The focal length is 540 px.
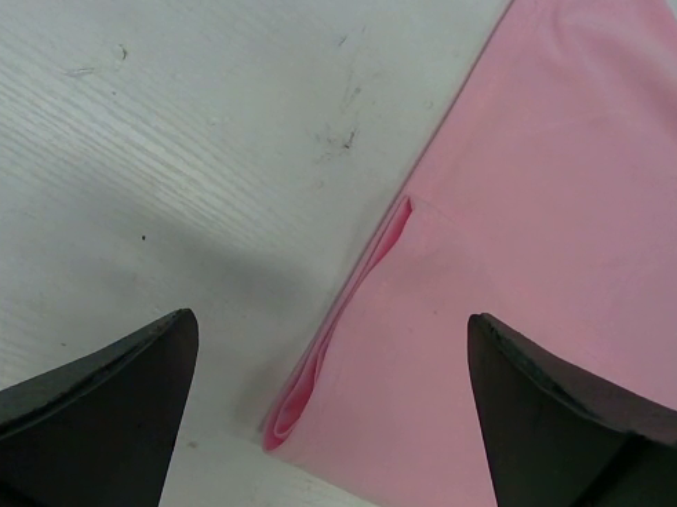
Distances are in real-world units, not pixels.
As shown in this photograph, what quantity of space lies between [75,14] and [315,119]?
0.320 ft

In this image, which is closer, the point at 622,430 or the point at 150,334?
the point at 622,430

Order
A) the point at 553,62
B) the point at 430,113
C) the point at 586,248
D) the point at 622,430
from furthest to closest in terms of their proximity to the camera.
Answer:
1. the point at 586,248
2. the point at 553,62
3. the point at 430,113
4. the point at 622,430

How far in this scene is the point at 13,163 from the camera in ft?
0.63

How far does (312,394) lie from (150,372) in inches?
5.43

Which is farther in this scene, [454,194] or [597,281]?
[597,281]

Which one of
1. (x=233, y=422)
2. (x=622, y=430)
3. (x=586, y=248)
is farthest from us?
(x=586, y=248)

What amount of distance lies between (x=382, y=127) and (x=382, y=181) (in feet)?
0.08

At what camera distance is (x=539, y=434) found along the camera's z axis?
91 mm

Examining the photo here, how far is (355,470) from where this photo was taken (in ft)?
0.85

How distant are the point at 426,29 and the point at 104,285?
0.18 metres

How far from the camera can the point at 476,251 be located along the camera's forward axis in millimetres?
275

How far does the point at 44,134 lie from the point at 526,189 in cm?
22.3

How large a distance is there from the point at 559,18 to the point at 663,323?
0.655ft

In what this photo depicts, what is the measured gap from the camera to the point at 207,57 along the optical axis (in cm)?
21.6

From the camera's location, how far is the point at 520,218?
284mm

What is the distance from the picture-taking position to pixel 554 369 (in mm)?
99

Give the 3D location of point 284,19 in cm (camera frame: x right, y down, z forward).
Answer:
(-2.2, -9.7, 22.7)

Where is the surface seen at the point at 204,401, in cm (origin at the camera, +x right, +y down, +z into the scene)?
(-5.6, 6.2, 22.8)

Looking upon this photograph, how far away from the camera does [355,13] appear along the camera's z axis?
23.9 centimetres

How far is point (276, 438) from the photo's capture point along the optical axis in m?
0.24

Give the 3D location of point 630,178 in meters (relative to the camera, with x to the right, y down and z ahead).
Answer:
(0.173, -0.044, 0.315)

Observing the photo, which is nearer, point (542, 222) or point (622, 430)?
point (622, 430)
